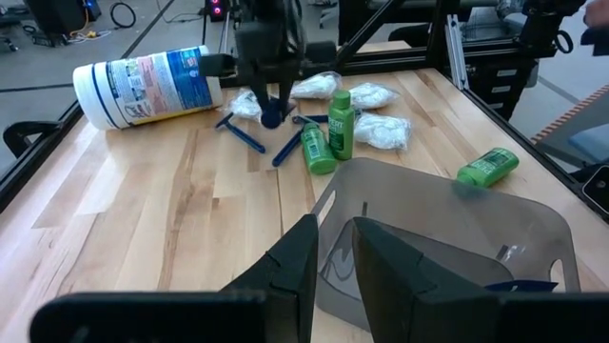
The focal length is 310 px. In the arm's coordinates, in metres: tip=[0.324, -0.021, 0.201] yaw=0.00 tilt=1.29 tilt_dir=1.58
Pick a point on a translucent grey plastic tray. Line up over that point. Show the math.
Translucent grey plastic tray: pixel (457, 229)
Going straight down, the gripper lands: below the image
Offset right in the image ≈ 0.136 m
Offset up in the image ≈ 0.141 m
Image right, in the arm's axes = (cos(yaw), sin(yaw)) = (cos(0.00), sin(0.00)) = (1.000, 0.000)
Image up, in the arm's axes = (-sin(yaw), cos(yaw)) = (0.000, 1.000)
Move = offset right * image right + offset up * image up = 0.136 * (1.000, 0.000) + 0.141 * (0.000, 1.000) = (0.136, 0.141) m
Goal = tip + move = (0.324, -0.021) + (0.136, 0.141) = (0.460, 0.120) m
Distance to move = sqrt(0.136^2 + 0.141^2) = 0.196 m
Already lined up (within 0.02 m)? 0.196 >= 0.02, so no
